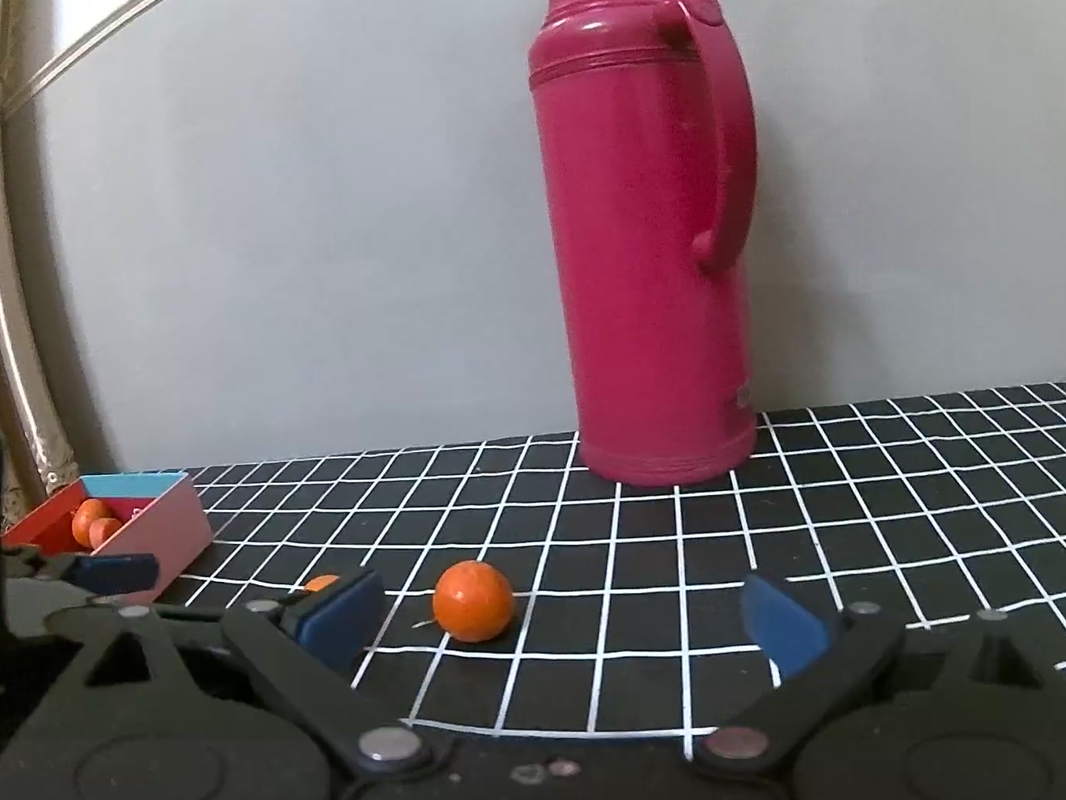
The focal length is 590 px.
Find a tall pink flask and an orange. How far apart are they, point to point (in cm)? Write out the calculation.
Tall pink flask: at (638, 71), depth ~ 28.9 cm
Orange: at (470, 596), depth ~ 26.2 cm
Offset in the image plane ~ 29.5 cm
Depth offset = 28.9 - 26.2 = 2.7 cm
Straight-line distance = sqrt(offset in the image plane**2 + depth offset**2) = sqrt(29.5**2 + 2.7**2) = 29.6 cm
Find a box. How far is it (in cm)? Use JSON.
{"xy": [159, 511], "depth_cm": 33.6}
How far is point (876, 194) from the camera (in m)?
0.407
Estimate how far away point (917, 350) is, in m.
0.451
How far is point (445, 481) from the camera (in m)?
0.438
